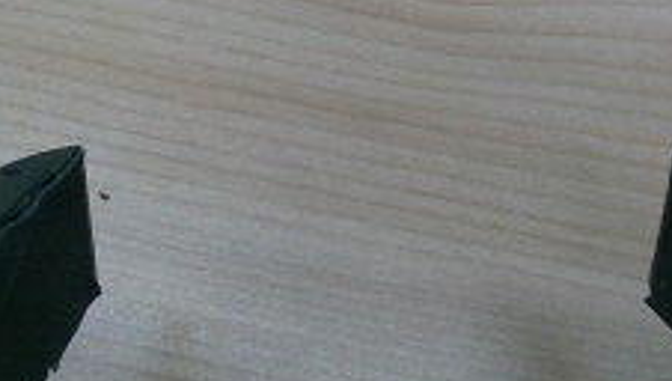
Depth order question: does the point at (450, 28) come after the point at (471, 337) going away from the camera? Yes.
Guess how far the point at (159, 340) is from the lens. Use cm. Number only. 11.5
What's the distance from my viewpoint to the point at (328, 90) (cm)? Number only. 14.1
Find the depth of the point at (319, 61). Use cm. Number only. 14.5
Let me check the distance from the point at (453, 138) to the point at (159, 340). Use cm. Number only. 7.1
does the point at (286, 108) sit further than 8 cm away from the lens Yes.
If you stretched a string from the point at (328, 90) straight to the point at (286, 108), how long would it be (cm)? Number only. 1.0
